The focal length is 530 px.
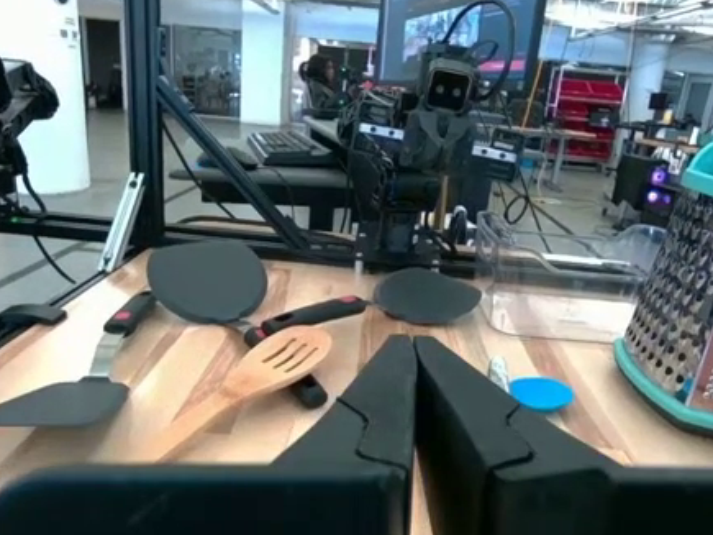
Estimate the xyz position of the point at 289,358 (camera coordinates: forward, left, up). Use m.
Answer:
(0.455, 0.057, -0.077)

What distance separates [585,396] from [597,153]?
5.161 metres

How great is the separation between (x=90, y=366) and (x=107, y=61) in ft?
17.146

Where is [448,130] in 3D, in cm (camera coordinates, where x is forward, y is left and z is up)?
(54.8, -9.5, 14.1)

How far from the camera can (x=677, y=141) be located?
4840 millimetres

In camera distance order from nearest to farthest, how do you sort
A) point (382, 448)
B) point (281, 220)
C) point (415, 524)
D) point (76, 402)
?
point (382, 448)
point (415, 524)
point (76, 402)
point (281, 220)

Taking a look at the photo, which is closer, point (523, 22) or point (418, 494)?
point (418, 494)

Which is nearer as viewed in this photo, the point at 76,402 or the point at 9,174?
the point at 76,402

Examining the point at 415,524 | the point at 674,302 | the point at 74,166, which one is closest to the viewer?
the point at 415,524

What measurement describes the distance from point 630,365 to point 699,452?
0.327 ft

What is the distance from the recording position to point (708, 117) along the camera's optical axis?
15.522 feet

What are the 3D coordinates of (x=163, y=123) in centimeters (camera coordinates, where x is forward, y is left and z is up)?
(72.9, 26.3, 19.6)

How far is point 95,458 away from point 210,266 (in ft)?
0.903

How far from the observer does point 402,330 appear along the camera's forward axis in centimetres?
58.2

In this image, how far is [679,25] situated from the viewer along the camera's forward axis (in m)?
4.704

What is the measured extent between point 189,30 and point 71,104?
57.59 inches

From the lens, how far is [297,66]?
15.603ft

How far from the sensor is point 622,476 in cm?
3.5

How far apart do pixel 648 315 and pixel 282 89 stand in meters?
4.738

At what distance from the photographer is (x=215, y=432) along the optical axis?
38.9 cm

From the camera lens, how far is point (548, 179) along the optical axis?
509.7cm

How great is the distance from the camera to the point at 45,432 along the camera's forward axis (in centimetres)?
37.3

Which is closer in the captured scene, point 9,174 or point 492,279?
point 492,279
